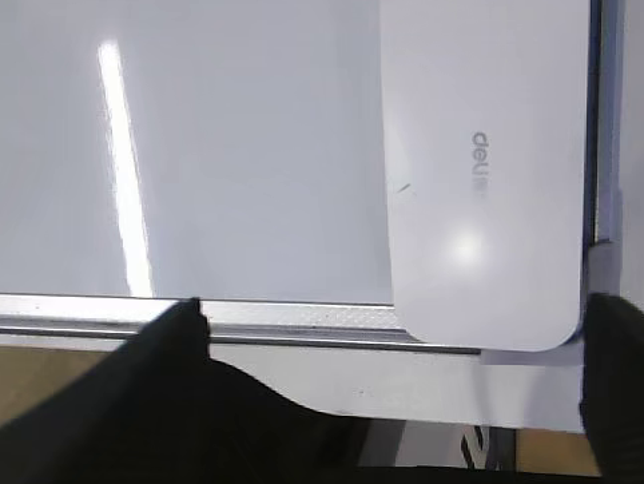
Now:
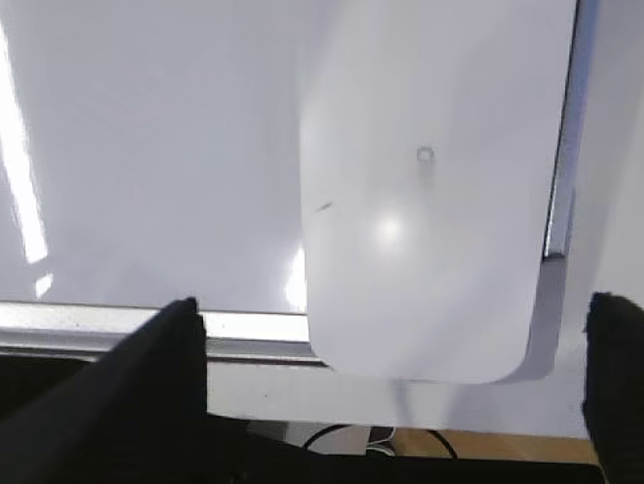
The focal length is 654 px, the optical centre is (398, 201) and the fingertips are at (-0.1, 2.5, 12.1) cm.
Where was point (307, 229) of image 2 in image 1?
[391, 208]
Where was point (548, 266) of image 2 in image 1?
[596, 250]
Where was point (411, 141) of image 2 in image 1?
[468, 131]
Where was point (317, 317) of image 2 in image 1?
[403, 293]
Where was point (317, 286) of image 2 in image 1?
[401, 259]
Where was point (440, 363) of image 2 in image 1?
[504, 330]
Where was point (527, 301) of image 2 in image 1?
[573, 275]
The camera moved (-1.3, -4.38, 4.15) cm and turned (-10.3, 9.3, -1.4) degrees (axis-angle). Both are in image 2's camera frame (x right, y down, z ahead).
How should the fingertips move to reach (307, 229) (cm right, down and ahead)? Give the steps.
In image 1: (391, 208)
Lens distortion: small
Corrected for the turn = (391, 208) rotated by (10.3, -9.3, 1.4) degrees = (284, 87)
Disparity in y = 87 - 229 = -142 px
Pixels from centre = 87 - 201 = -114 px
Depth = (focal length * move down - pixels from centre * move ahead) / disparity = (654 * (-4.38) - (-114) * 4.15) / (-142) = (-2864.52 - (-473.1)) / (-142) = -2391.42 / (-142) = 16.8 cm
Right of the camera = (x - centre x) * depth / focal length = (307 - 398) * 16.8 / 654 = -2.3 cm
Down from the camera = (y - centre y) * depth / focal length = (229 - 201) * 16.8 / 654 = 0.7 cm
Offset = (right, down, depth) - fingertips = (-2.3, 0.7, 16.8) - (-0.1, 2.5, 12.1) = (-2.2, -1.8, 4.7) cm
Between the fingers? no
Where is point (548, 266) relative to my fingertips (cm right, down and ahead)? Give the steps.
In image 1: (596, 250)
Lens distortion: small
Corrected for the turn = (596, 250) rotated by (10.3, -9.3, 1.4) degrees = (485, 136)
Disparity in y = 136 - 266 = -130 px
Pixels from centre = 136 - 201 = -65 px
Depth = (focal length * move down - pixels from centre * move ahead) / disparity = (654 * (-4.38) - (-65) * 4.15) / (-130) = (-2864.52 - (-269.75)) / (-130) = -2594.77 / (-130) = 20.0 cm
Right of the camera = (x - centre x) * depth / focal length = (548 - 398) * 20.0 / 654 = 4.6 cm
Down from the camera = (y - centre y) * depth / focal length = (266 - 201) * 20.0 / 654 = 2.0 cm
Offset = (right, down, depth) - fingertips = (4.6, 2.0, 20.0) - (-0.1, 2.5, 12.1) = (4.7, -0.5, 7.9) cm
Between the fingers? no
